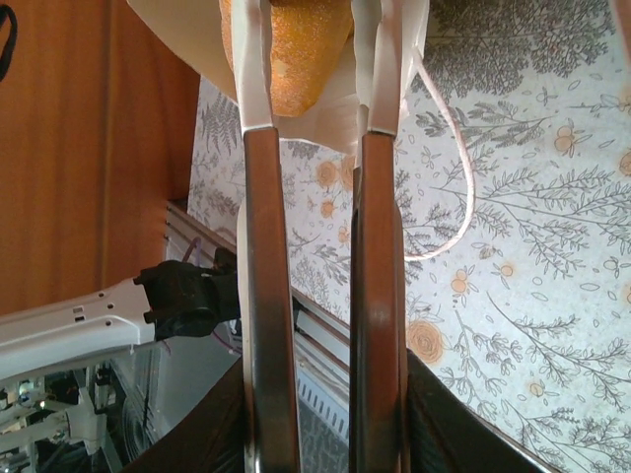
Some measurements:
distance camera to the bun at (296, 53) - 15.1 cm
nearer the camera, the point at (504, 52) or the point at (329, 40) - the point at (329, 40)
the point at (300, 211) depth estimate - 46.6 cm
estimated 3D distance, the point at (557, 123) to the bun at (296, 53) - 20.4 cm
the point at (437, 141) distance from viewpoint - 32.8 cm
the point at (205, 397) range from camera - 6.9 cm
